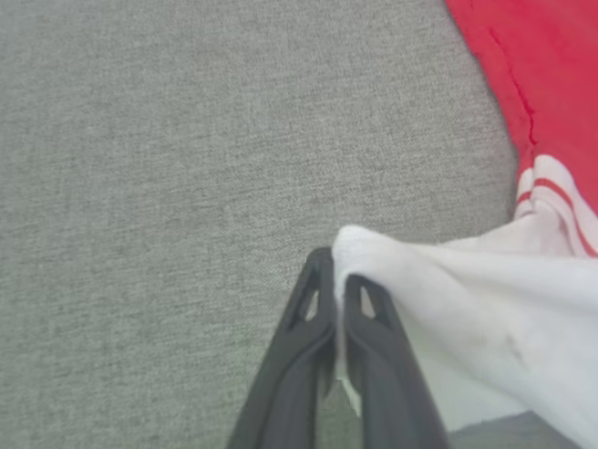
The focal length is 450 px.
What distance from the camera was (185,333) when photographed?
14.2 centimetres

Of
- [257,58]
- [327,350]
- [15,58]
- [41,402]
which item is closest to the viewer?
[327,350]

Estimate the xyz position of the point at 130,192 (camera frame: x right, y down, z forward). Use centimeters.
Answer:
(-5.9, -1.1, 16.8)

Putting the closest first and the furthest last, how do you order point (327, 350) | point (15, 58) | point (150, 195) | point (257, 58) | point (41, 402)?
point (327, 350), point (41, 402), point (150, 195), point (257, 58), point (15, 58)

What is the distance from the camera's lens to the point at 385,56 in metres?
0.178

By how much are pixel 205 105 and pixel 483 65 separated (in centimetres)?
11.0

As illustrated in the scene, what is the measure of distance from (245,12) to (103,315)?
141mm

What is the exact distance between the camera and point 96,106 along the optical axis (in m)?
0.191

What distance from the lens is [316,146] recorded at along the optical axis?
163 millimetres

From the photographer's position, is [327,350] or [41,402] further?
[41,402]

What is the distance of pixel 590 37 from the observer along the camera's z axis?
0.164 metres

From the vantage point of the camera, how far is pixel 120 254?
157 millimetres

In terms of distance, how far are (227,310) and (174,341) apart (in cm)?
1.8

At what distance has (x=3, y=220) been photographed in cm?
17.2

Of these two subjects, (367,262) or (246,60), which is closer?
(367,262)

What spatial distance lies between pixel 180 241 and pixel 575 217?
0.129 meters

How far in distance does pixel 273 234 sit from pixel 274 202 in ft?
0.040

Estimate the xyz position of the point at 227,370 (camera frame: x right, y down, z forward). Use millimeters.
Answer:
(-21, 43, 135)

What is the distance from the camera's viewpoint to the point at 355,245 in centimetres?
9.4

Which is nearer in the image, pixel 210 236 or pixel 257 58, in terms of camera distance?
pixel 210 236

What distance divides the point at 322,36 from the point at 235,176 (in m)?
0.075

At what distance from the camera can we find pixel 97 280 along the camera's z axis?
15.4cm

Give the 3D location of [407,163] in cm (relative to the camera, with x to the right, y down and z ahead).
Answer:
(3.8, -2.2, 15.4)
